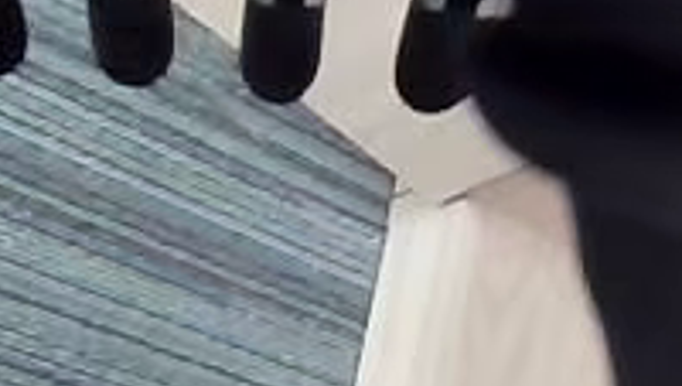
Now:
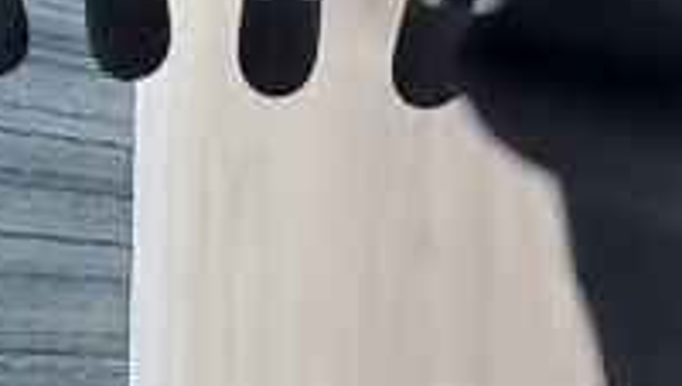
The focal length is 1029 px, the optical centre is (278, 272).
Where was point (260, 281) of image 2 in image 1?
out of view
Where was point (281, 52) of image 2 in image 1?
on the gripper
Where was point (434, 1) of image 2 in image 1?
on the gripper
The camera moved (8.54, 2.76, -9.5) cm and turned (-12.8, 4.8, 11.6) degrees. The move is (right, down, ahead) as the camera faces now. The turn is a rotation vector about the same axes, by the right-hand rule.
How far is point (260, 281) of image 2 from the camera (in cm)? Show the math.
In image 1: out of view, so can't triangulate
Estimated depth ≈ 61.3 cm
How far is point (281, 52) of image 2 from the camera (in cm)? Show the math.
In image 1: it moves with the camera, so can't triangulate
Estimated depth ≈ 17.0 cm
